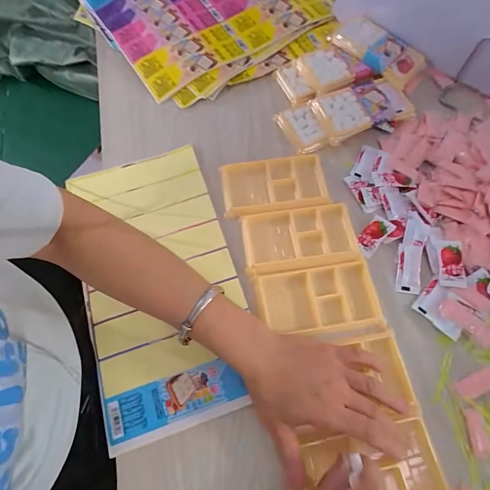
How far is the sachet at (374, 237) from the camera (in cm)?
39.8
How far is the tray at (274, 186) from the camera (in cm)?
42.1
